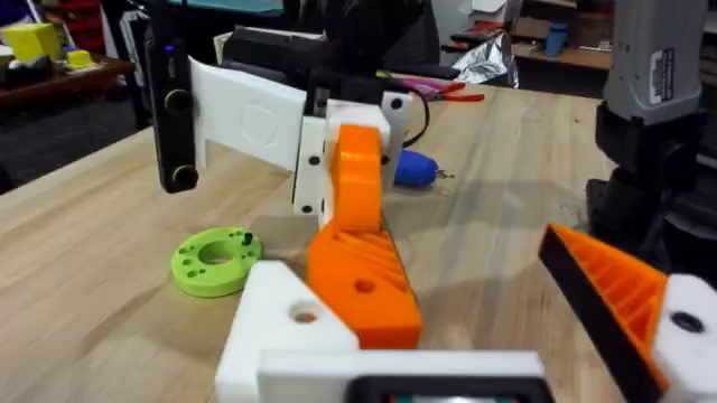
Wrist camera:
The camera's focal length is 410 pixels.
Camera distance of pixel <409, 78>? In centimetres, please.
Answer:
about 93 centimetres
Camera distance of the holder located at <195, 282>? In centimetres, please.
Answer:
about 37 centimetres
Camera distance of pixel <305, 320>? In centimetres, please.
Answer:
about 14 centimetres
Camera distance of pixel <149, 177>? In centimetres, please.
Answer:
about 57 centimetres
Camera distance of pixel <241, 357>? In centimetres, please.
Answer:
about 12 centimetres
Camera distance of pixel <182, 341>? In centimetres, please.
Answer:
about 34 centimetres
